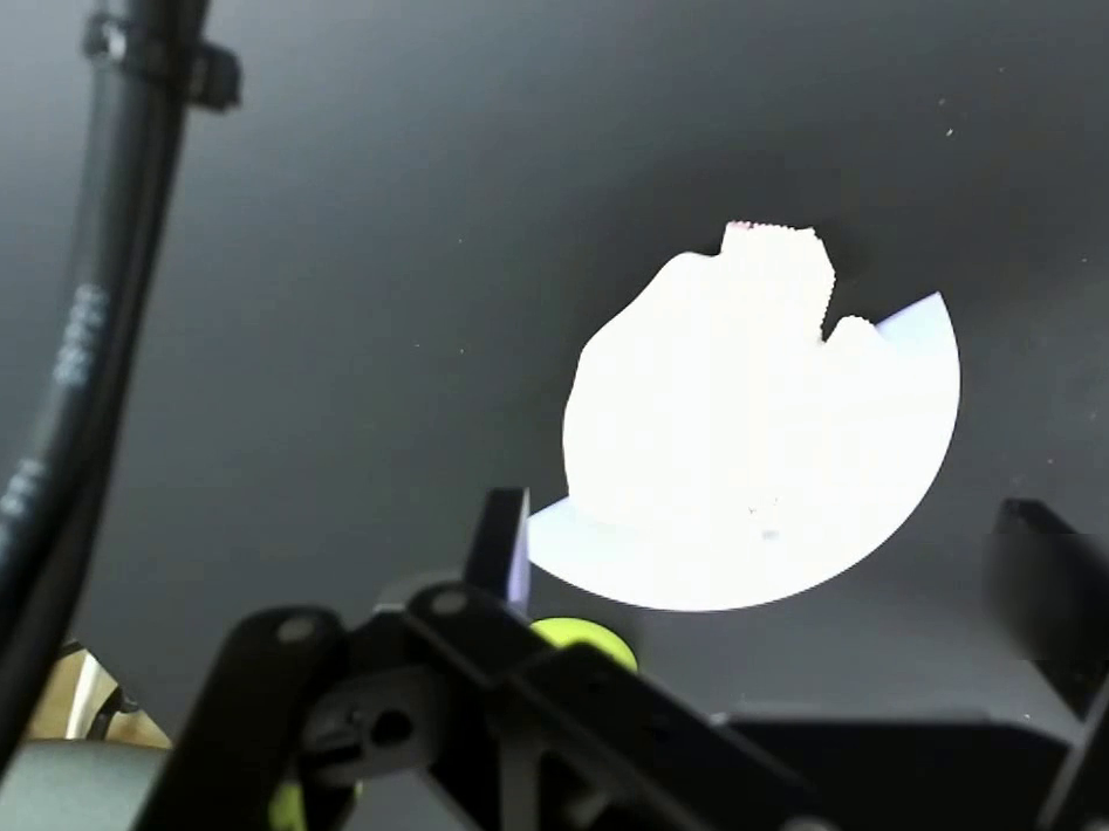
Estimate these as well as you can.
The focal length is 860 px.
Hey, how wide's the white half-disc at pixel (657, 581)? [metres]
0.190
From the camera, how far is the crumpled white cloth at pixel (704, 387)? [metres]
0.424
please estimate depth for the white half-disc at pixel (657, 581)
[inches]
19.4
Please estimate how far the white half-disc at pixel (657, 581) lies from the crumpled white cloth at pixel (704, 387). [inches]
5.1
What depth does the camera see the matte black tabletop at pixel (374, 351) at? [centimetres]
43.4
